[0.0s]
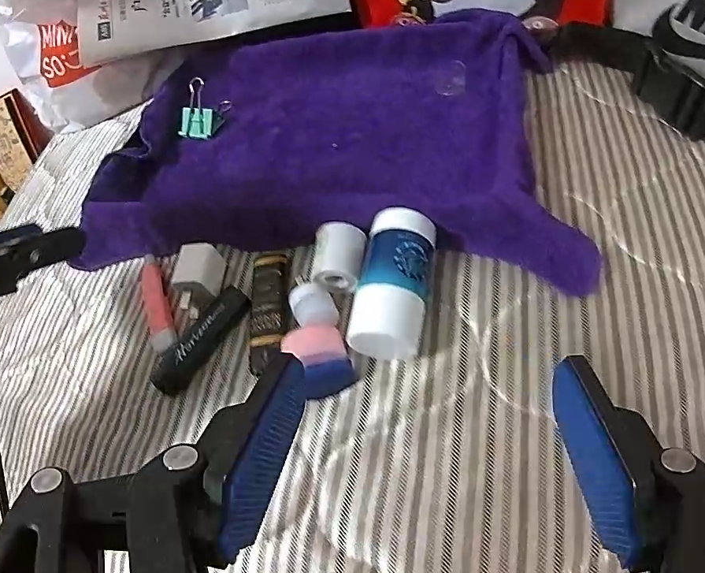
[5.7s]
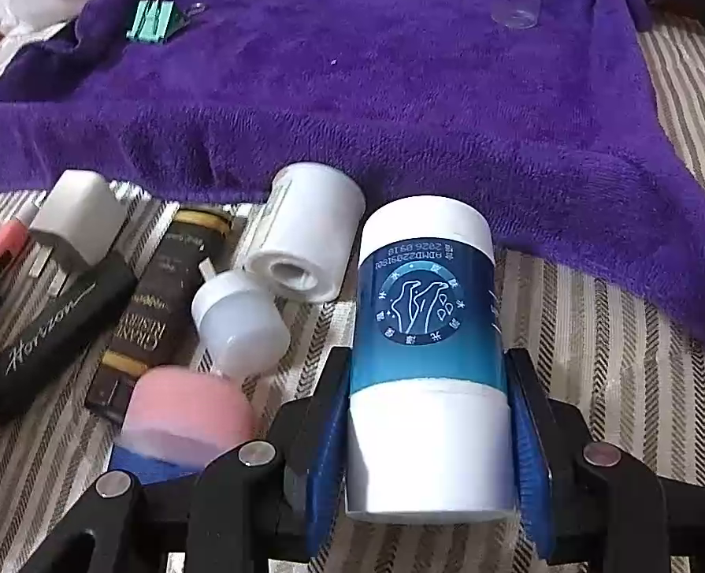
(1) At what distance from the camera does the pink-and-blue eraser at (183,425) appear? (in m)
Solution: 0.111 m
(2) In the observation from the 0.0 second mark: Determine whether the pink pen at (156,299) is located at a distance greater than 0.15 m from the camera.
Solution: Yes
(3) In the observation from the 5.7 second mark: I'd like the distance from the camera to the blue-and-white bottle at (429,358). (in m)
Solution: 0.094 m
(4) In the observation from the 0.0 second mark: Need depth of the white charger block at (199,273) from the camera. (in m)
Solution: 0.291 m
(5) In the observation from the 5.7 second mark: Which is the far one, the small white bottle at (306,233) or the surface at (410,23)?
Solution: The surface at (410,23)
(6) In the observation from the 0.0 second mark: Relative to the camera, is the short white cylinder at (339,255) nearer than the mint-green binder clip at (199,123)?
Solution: Yes
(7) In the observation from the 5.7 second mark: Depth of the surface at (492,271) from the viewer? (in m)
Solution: 0.111 m
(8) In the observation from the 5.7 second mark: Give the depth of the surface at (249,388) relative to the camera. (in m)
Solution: 0.134 m
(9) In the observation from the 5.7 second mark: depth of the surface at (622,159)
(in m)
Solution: 0.112 m
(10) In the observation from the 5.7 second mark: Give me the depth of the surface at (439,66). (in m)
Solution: 0.203 m
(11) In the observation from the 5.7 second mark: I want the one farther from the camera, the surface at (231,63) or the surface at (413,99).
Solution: The surface at (231,63)
